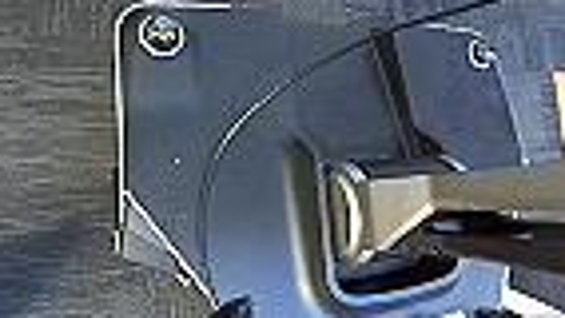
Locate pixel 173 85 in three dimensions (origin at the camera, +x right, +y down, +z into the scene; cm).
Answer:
(-13.3, -9.0, 44.0)

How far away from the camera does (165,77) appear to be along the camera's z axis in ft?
1.442

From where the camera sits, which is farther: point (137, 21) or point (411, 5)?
point (411, 5)

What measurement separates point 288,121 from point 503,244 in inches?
11.51

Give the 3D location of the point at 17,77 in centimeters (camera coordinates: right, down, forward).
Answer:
(-45.6, -14.1, 63.1)

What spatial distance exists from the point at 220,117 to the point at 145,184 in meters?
0.122

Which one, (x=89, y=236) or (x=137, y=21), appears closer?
(x=137, y=21)

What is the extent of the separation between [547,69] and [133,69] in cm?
122.7

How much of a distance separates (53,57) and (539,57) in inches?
51.21

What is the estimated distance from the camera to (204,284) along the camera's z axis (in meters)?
0.396

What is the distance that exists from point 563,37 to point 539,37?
117 millimetres

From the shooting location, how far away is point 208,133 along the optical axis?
44.0 cm

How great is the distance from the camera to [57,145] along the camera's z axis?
0.638 m

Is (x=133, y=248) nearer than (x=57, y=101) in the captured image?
Yes

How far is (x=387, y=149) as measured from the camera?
0.551 meters

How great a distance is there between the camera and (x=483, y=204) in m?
0.262

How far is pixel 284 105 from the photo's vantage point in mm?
484

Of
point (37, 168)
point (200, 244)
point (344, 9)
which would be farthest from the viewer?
point (344, 9)

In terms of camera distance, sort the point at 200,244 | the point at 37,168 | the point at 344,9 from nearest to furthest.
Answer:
the point at 200,244 → the point at 37,168 → the point at 344,9

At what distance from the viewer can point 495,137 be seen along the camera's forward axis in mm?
605

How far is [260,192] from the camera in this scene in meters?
0.441

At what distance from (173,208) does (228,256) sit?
3.27 inches

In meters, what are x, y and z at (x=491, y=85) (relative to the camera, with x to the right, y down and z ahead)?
(0.378, -0.133, 0.633)
